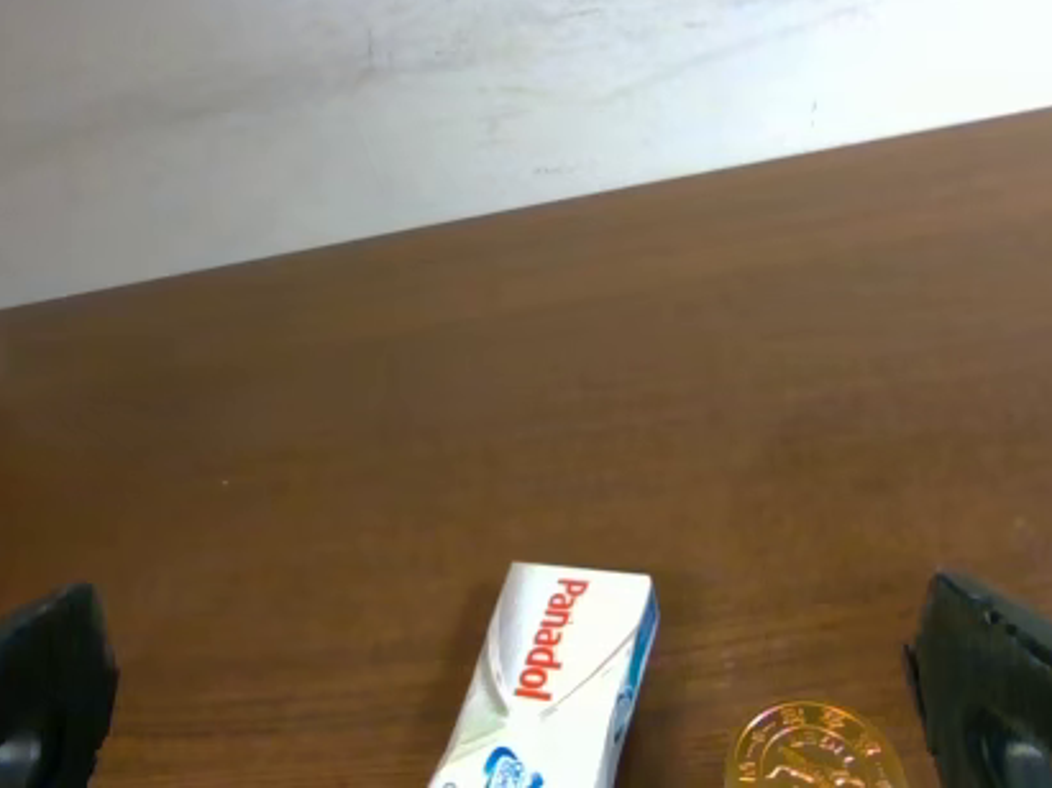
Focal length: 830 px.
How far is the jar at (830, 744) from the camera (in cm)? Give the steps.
Physical size ≈ 3.4 cm
Endpoints: (735, 744), (889, 744)
Apparent size = 889 − 735 = 154 px
Distance = focal length × physical size / apparent size = 830 × 3.4 / 154 = 18.3 cm
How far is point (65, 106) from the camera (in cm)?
60.8
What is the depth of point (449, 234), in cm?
61.6
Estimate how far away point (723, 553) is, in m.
0.309
